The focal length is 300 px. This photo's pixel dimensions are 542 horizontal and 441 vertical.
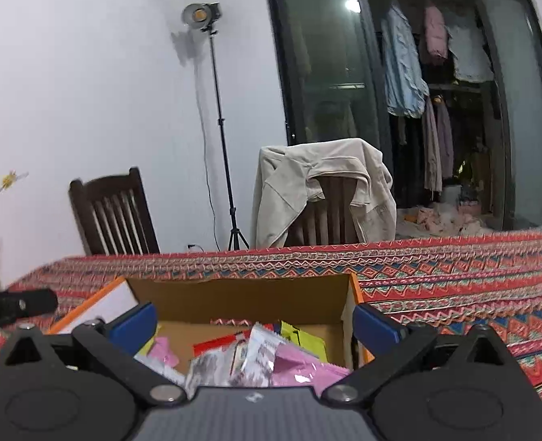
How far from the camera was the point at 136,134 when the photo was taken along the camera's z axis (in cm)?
120.4

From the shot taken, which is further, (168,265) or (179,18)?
(179,18)

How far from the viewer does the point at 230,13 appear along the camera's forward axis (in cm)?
164.5

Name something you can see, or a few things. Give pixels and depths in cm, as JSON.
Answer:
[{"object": "box", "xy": [238, 297], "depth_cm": 37.6}]

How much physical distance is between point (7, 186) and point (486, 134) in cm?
426.9

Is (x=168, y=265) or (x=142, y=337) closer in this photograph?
(x=142, y=337)

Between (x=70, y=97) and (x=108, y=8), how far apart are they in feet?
1.770

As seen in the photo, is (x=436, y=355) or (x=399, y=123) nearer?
(x=436, y=355)

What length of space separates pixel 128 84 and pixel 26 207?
2.519 feet

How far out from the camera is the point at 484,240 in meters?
0.554

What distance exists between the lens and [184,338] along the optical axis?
1.187 feet

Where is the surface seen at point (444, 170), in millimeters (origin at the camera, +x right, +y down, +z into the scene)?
(1854, -542, 2797)

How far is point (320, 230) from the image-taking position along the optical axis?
1.216m

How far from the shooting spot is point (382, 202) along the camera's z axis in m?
1.104

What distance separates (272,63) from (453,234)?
2.189m

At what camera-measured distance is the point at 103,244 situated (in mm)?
919

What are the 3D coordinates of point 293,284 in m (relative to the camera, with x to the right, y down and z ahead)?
(0.027, 0.077, 0.359)

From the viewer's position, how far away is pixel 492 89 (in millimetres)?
2484
